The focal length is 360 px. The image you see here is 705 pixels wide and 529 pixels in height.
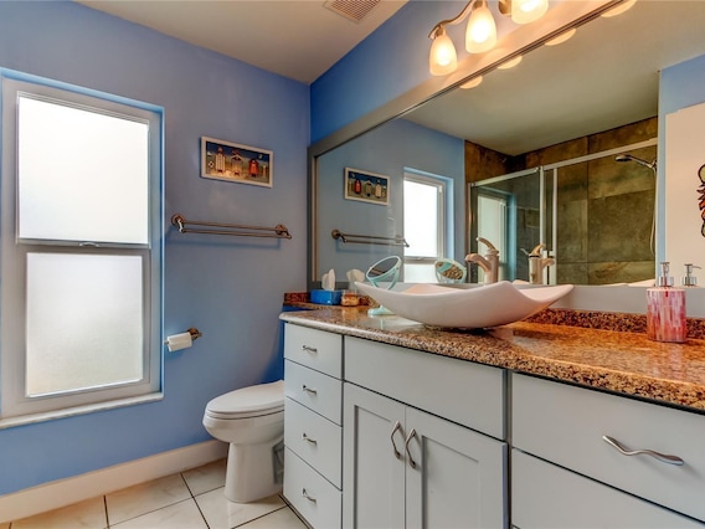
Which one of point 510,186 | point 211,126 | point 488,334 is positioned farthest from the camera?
point 211,126

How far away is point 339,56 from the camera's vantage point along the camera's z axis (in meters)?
2.18

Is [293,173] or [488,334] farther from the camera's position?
[293,173]

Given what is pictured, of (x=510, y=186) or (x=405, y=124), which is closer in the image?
(x=510, y=186)

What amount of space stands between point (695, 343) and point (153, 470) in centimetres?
233

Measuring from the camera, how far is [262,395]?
1.83 m

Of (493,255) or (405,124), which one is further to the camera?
(405,124)

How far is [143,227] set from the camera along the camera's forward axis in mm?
2000

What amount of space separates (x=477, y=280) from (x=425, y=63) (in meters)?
1.04

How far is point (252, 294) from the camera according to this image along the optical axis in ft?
7.33

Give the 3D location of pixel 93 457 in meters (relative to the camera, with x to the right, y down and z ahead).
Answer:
(-1.26, 0.94, 1.77)

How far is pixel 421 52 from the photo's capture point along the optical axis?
1696mm

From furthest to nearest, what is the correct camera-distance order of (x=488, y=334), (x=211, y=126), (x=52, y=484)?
(x=211, y=126) > (x=52, y=484) > (x=488, y=334)

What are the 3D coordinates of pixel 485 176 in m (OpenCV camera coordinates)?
(0.54, -0.35, 1.45)

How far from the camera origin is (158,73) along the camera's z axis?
1965 millimetres

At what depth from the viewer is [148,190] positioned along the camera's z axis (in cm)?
201

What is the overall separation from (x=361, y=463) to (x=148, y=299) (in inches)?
58.8

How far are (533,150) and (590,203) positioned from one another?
30 centimetres

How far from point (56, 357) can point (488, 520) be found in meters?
1.98

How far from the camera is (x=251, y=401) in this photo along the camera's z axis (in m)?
1.74

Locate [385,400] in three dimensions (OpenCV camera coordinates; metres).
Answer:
(0.10, 0.40, 1.07)

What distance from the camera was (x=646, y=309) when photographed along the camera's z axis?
1036 millimetres

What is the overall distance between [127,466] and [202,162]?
1652mm
